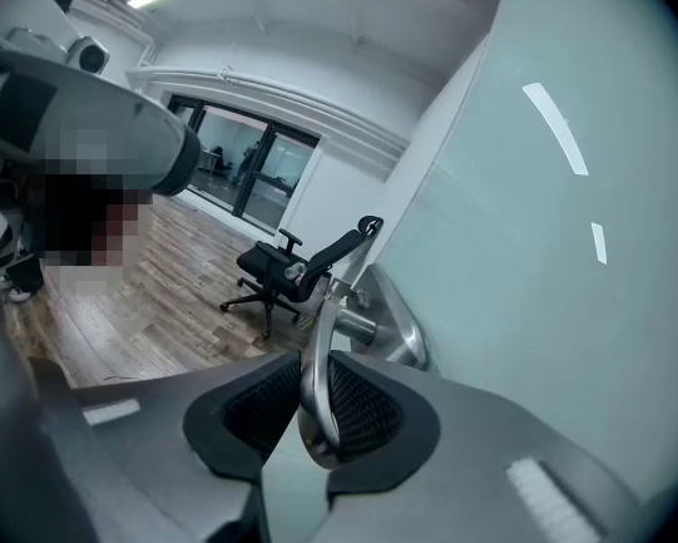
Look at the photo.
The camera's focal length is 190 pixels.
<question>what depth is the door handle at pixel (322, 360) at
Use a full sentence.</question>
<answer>From the viewpoint of this photo, the door handle at pixel (322, 360) is 0.10 metres away.</answer>
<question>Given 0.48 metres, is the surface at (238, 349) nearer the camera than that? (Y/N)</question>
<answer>N</answer>
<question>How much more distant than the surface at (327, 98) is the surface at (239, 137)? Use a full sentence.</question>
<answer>The offset in depth of the surface at (239, 137) relative to the surface at (327, 98) is 0.59 metres.</answer>
